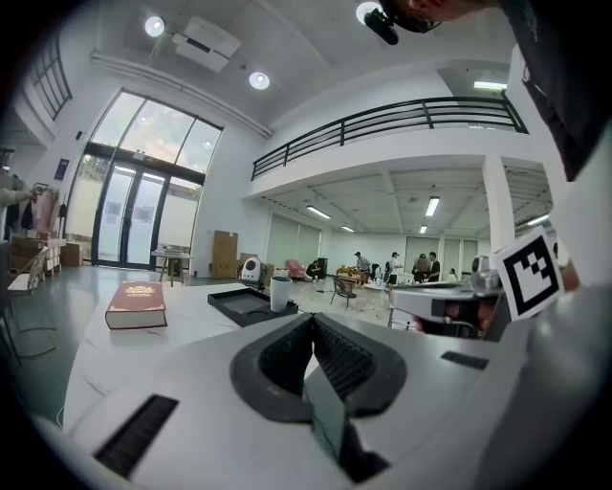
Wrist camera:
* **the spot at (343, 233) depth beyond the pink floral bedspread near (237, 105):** not in this picture
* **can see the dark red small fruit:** no
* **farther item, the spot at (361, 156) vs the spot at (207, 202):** the spot at (207, 202)
